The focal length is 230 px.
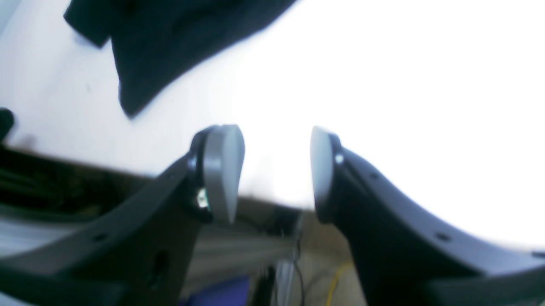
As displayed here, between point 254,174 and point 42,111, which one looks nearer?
point 254,174

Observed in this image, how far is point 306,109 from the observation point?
0.729 feet

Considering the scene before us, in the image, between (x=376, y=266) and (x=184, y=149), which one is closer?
(x=376, y=266)

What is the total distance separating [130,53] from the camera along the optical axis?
322 millimetres

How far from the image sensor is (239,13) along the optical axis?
0.286 metres

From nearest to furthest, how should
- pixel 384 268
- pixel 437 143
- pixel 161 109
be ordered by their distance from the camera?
pixel 384 268 → pixel 437 143 → pixel 161 109

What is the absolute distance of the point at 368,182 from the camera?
0.238ft

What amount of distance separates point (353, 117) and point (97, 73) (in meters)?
0.356

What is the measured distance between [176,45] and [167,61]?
0.084 feet

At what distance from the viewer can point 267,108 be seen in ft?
0.769

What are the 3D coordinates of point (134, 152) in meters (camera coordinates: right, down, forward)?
(-0.157, -0.001, 0.264)

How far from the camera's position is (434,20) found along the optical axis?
0.708 ft

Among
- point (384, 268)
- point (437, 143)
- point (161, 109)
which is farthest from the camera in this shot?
point (161, 109)

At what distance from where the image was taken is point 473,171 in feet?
0.559

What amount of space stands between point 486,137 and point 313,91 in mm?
142

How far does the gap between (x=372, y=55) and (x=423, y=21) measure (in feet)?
0.185

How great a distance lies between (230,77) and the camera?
260 millimetres

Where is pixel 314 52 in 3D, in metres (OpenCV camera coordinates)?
(0.042, -0.104, 0.240)

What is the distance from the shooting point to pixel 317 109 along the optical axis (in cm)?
21.9

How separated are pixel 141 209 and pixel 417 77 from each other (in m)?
0.230

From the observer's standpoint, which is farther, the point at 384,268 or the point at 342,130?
the point at 342,130

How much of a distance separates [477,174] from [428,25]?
143mm

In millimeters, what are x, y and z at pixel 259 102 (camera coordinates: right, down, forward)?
(-13, -52, 239)
